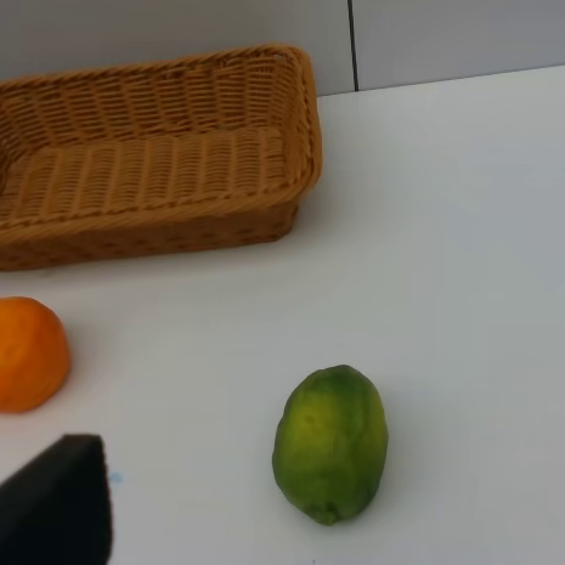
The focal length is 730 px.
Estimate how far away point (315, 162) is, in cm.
49.9
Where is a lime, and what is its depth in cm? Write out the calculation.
Position in the image: (331, 444)
Edge pixels: (309, 516), (354, 370)
Size in the image = √((354 − 309)² + (516 − 370)²) = 153 px
True size ≈ 8.0 cm
Depth = focal length × true size ÷ size in the image = 730 × 8.0 ÷ 153 = 38.2 cm
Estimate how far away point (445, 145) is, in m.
0.604
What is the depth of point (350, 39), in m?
0.629
